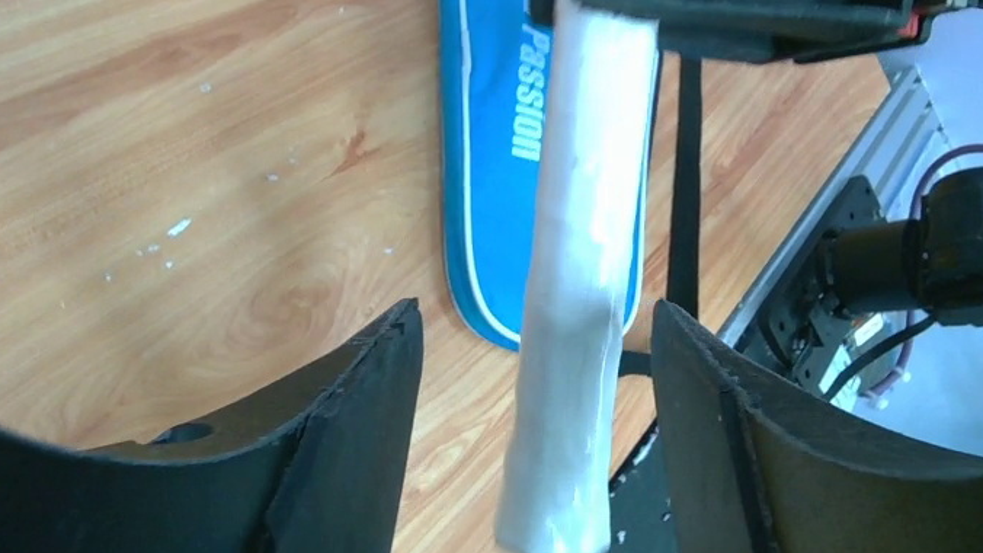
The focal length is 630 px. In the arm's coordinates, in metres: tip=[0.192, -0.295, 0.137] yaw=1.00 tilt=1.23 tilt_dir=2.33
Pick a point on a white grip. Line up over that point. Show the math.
White grip: pixel (605, 51)
Spot straight below the gripper: (536, 313)
Error right in the image ≈ 0.001 m
Error up in the image ≈ 0.058 m
Image right, in the arm's axes = (cos(yaw), sin(yaw)) = (cos(1.00), sin(1.00)) = (0.540, 0.841)
Image up, in the arm's axes = (-sin(yaw), cos(yaw)) = (-0.841, 0.540)
Move = error right × image right + error up × image up = 0.001 × (0.540, 0.841) + 0.058 × (-0.841, 0.540) = (-0.048, 0.032) m
New position = tip + move = (0.192, -0.295) + (-0.048, 0.032) = (0.144, -0.263) m
Distance to move = √((-0.048)² + 0.032²) = 0.058 m
Lined up before the move (within 0.02 m)? 0.058 ≥ 0.02, so no
